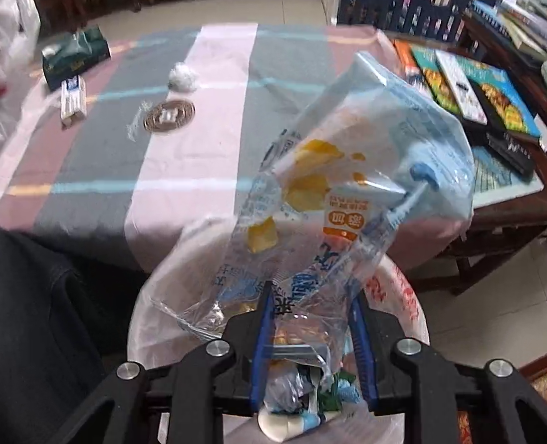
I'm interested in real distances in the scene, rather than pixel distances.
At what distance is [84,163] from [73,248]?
12.7cm

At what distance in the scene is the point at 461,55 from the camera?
0.622 meters

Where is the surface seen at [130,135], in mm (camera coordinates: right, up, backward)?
(-217, 125, -411)

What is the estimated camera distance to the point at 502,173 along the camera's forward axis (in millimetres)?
380

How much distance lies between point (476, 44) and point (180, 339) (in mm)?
967

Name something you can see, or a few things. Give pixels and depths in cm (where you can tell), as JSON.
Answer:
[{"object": "white-lined bin", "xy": [400, 303], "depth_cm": 28.0}, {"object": "clear printed plastic wrapper", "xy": [360, 168]}]

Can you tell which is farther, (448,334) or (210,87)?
(448,334)

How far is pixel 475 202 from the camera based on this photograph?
1.155 ft

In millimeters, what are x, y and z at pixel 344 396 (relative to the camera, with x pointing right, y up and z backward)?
(71, -193, -291)

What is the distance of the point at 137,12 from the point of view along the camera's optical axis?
1883 mm

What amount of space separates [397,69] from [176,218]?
0.459 meters

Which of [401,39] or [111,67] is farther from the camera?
[401,39]

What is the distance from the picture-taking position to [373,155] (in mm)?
94

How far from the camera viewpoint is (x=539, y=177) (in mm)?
378

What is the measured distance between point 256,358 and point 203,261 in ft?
0.810

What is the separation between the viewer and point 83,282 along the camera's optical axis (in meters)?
0.347

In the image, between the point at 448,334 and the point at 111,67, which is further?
the point at 448,334

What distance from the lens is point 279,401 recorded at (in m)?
0.304
